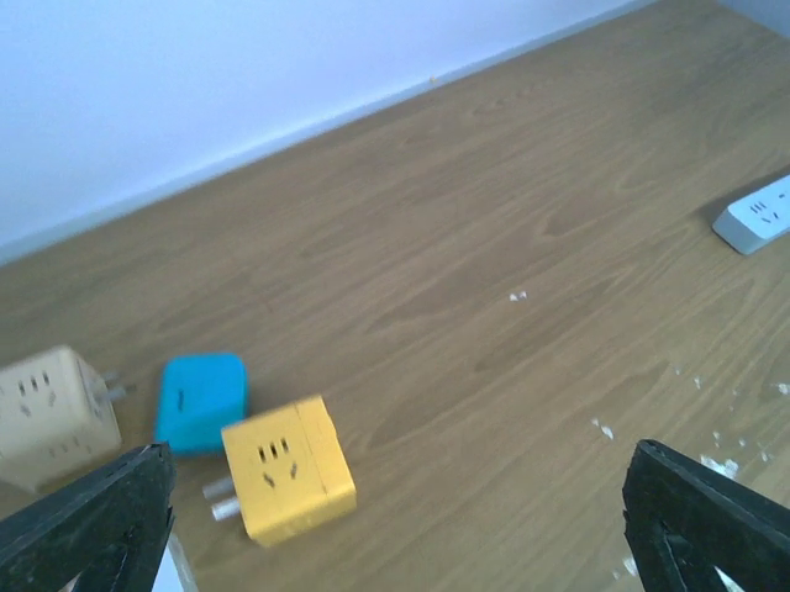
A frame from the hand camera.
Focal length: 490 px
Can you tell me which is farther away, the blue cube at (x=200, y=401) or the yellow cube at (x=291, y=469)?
the blue cube
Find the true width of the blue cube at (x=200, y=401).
58 mm
